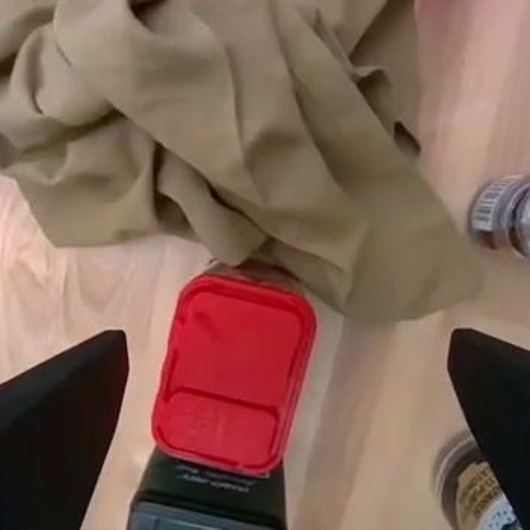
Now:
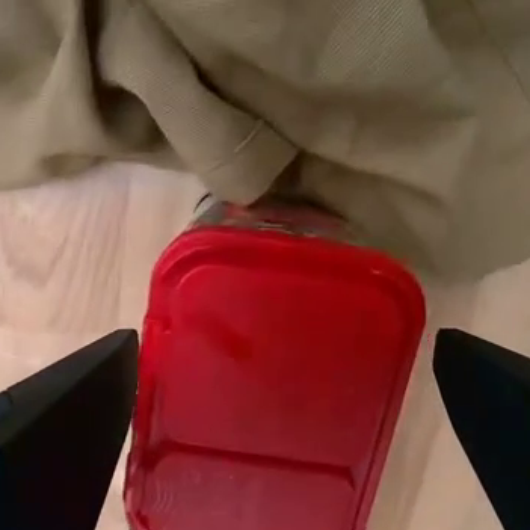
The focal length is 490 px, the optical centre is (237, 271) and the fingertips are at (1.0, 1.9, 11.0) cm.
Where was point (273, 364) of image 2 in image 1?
[236, 347]
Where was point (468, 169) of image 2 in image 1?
[361, 255]
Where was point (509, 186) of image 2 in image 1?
[398, 265]
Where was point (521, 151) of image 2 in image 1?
[406, 245]
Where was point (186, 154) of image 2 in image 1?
[201, 234]
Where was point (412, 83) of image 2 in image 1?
[323, 209]
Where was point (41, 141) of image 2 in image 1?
[120, 222]
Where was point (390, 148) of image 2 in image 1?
[317, 241]
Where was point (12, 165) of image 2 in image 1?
[100, 234]
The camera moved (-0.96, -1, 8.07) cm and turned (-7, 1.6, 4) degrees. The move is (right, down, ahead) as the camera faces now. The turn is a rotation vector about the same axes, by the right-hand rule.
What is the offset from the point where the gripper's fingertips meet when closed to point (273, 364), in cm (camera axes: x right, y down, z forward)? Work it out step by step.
In image 1: (236, 347)
Lens distortion: small
With the camera's turn undone = (236, 347) rotated by (7, -1.6, -4) degrees = (226, 287)
Disparity in y = 287 - 364 = -77 px
Pixels from centre = 287 - 271 = 16 px
Depth = (focal length × move down - pixels from centre × move ahead) / disparity = (490 × (-1) - 16 × 8.07) / (-77) = (-490 - 129.12) / (-77) = -619.12 / (-77) = 8.0 cm
Right of the camera = (x - centre x) × depth / focal length = (273 - 237) × 8.0 / 490 = 0.6 cm
Down from the camera = (y - centre y) × depth / focal length = (364 - 271) × 8.0 / 490 = 1.5 cm
From the fingertips = (right, down, depth) - fingertips = (0.6, 1.5, 8.0) - (1.0, 1.9, 11.0) = (-0.4, -0.4, -3.0) cm
Would closing now pinch that exact spot? maybe
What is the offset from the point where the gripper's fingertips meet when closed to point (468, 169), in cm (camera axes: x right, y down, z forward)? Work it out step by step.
In image 1: (361, 255)
Lens distortion: small
With the camera's turn undone = (361, 255) rotated by (7, -1.6, -4) degrees = (344, 187)
Disparity in x = 344 - 468 = -124 px
Pixels from centre = 344 - 237 = 107 px
Depth = (focal length × move right - pixels from centre × move ahead) / disparity = (490 × (-0.96) - 107 × 8.07) / (-124) = (-470.4 - 863.49) / (-124) = -1333.89 / (-124) = 10.8 cm
Right of the camera = (x - centre x) × depth / focal length = (468 - 237) × 10.8 / 490 = 5.1 cm
Down from the camera = (y - centre y) × depth / focal length = (169 - 271) × 10.8 / 490 = -2.2 cm
From the fingertips = (right, down, depth) - fingertips = (5.1, -2.2, 10.8) - (1.0, 1.9, 11.0) = (4.1, -4.1, -0.2) cm
Would closing now pinch that exact spot? no
